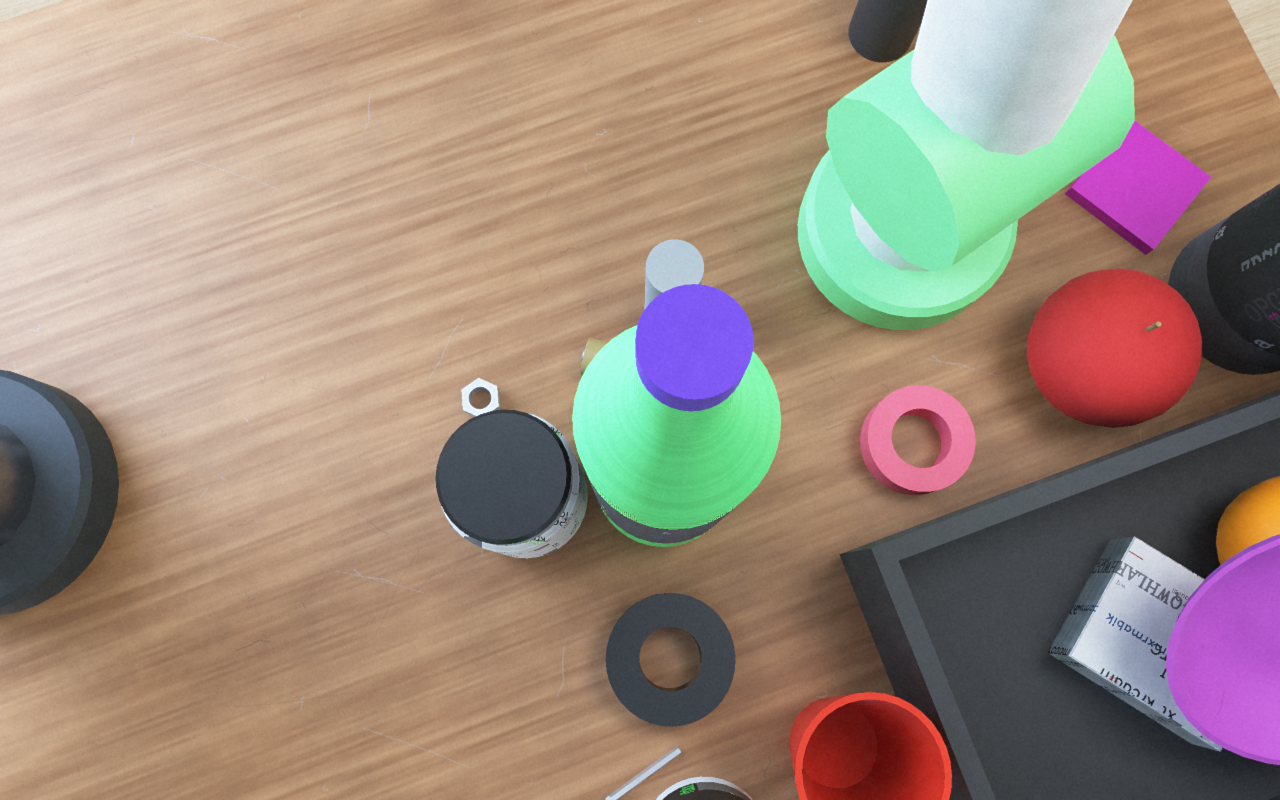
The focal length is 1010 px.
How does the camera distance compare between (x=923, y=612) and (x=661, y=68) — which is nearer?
(x=923, y=612)

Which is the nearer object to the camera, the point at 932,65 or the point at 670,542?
the point at 932,65

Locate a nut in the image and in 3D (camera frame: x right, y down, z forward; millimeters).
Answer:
(476, 388), at (-89, -6, 552)

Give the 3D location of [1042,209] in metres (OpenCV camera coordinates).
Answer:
(0.231, -0.109, 0.580)

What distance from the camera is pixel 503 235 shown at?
22.70 inches

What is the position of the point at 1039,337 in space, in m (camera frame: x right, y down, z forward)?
(0.205, -0.032, 0.520)

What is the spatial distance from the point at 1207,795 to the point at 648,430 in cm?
40.1

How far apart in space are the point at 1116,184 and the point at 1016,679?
282 millimetres

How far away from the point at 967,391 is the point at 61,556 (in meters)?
0.483

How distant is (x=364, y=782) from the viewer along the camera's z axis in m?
0.521

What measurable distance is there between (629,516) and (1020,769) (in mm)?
281

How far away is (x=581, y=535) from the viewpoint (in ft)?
1.787

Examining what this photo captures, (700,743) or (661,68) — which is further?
(661,68)

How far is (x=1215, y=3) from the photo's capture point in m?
0.605

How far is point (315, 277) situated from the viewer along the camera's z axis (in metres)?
0.572

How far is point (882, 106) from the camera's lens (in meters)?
0.408

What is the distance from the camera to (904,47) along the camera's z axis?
58.7 cm

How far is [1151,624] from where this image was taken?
50.6 cm
